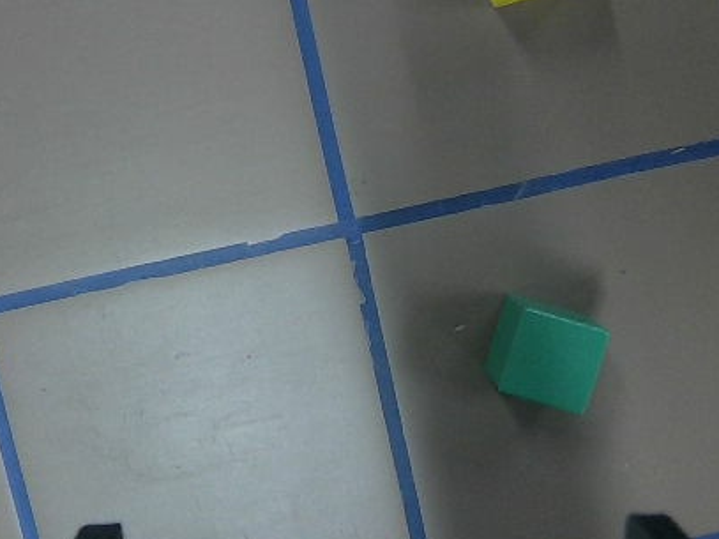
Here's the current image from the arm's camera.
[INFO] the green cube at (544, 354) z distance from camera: 45.2 cm
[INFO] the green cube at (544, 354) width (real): 6.0 cm
